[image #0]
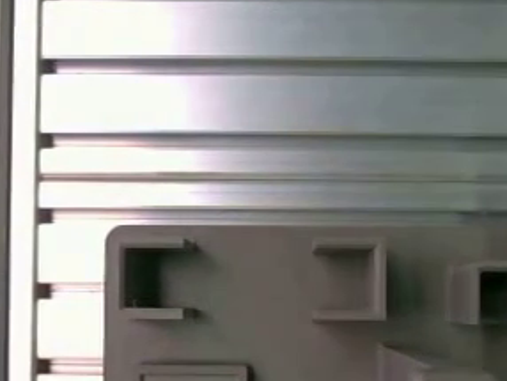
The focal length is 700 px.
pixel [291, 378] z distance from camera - 351 millimetres
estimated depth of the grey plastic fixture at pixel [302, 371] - 352 millimetres
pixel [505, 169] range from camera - 370 millimetres
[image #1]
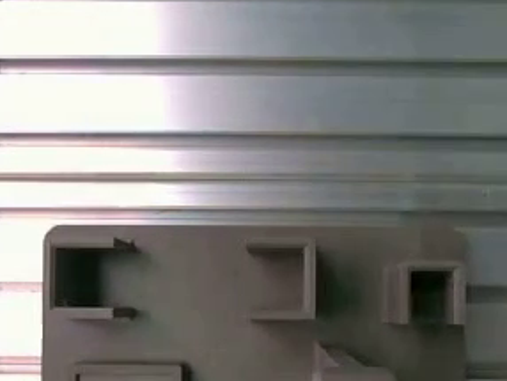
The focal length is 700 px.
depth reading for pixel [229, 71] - 386 millimetres
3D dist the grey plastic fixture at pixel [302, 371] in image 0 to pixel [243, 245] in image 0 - 72 millimetres
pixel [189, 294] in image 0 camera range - 362 millimetres
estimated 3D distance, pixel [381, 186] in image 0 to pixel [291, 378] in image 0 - 111 millimetres
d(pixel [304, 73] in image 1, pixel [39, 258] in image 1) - 171 millimetres
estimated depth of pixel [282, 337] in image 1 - 355 millimetres
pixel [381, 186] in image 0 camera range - 372 millimetres
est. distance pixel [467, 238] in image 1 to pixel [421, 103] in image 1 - 75 millimetres
